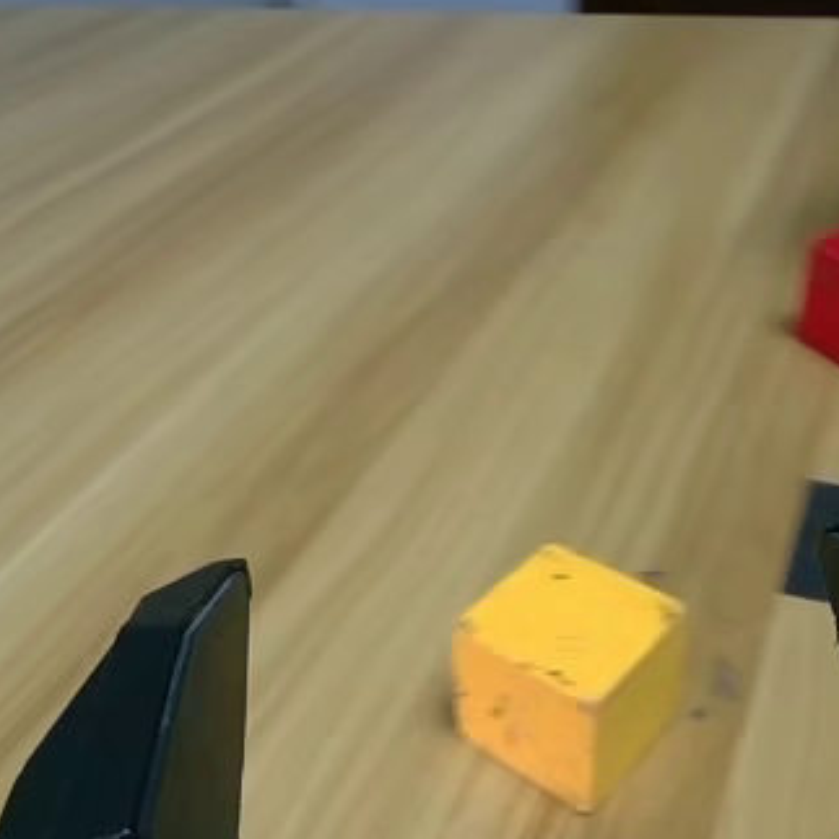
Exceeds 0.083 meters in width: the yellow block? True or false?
false
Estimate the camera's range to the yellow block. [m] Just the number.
0.219
